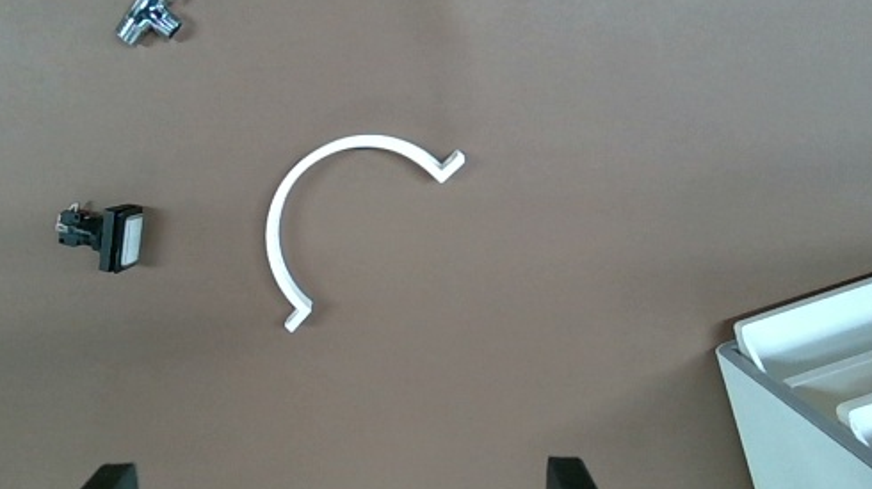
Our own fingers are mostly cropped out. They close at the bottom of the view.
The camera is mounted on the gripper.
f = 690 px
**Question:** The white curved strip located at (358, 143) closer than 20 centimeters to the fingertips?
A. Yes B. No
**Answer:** B. No

